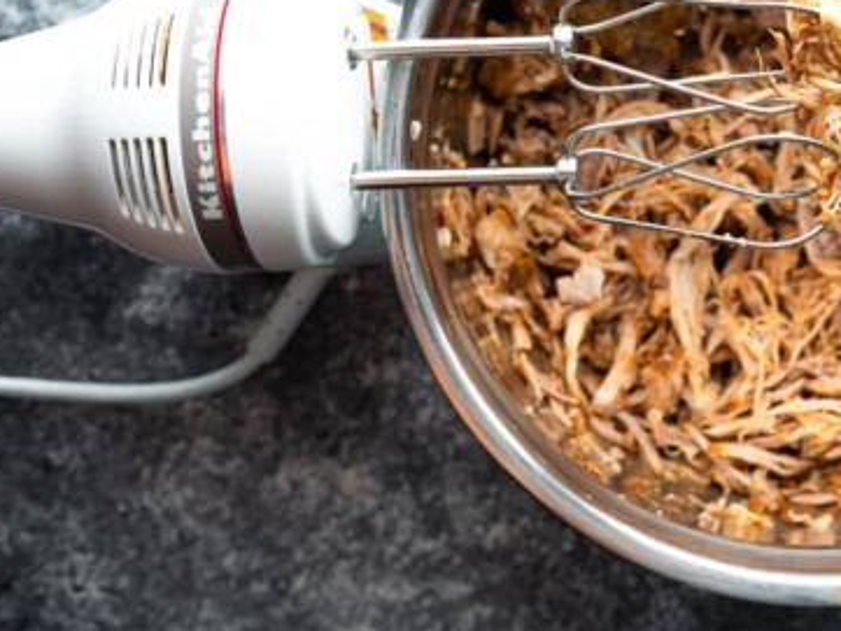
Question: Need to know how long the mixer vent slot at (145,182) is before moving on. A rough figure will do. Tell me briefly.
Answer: At full length, the mixer vent slot at (145,182) measures close to 25 mm.

